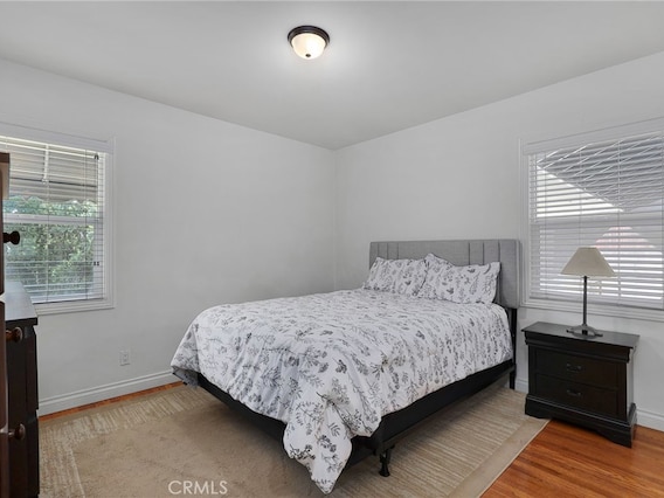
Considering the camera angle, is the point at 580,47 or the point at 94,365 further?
the point at 94,365

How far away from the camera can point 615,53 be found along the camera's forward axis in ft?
7.96

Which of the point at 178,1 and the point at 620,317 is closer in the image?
the point at 178,1

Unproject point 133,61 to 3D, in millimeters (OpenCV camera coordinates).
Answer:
(-1372, -1300, 2507)

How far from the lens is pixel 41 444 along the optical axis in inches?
87.8

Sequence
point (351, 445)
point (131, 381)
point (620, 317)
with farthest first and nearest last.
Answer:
point (131, 381) → point (620, 317) → point (351, 445)

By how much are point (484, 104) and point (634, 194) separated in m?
1.40

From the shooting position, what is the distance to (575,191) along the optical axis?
9.23 feet

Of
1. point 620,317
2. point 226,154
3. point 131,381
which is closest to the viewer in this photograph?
point 620,317

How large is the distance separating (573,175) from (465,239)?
1.00m

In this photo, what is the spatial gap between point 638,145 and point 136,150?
3886 millimetres

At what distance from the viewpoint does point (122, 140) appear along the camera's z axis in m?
3.02

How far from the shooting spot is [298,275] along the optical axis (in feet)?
14.2

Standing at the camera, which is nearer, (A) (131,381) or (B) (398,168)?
(A) (131,381)

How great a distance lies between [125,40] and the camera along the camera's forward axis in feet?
7.42

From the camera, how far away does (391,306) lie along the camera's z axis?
278cm

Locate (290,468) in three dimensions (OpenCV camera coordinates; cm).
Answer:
(-23, 120, 197)

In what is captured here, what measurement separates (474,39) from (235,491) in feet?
9.48

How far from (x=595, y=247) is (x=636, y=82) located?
46.5 inches

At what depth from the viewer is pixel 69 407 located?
8.98 ft

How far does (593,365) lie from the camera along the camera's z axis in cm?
234

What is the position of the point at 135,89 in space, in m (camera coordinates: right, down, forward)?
(-1.60, -1.30, 2.94)

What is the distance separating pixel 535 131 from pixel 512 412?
224cm
